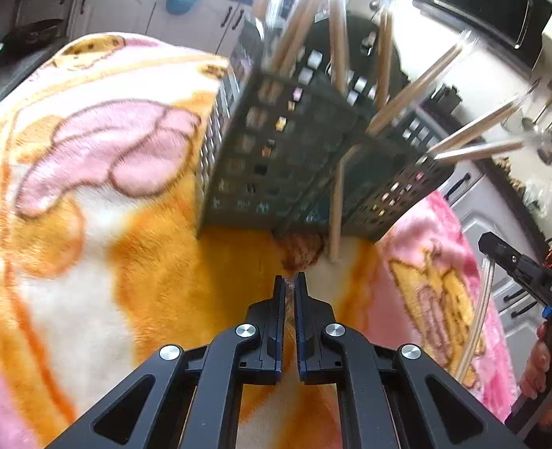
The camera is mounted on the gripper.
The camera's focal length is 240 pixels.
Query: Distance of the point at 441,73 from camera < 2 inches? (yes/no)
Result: no
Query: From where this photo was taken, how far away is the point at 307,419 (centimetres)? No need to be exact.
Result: 10 centimetres
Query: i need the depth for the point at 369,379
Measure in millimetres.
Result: 52 millimetres
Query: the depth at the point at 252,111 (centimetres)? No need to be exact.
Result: 9 centimetres
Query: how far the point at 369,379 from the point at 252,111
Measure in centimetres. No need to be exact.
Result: 10 centimetres
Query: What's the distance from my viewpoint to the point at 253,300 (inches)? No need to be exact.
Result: 5 inches
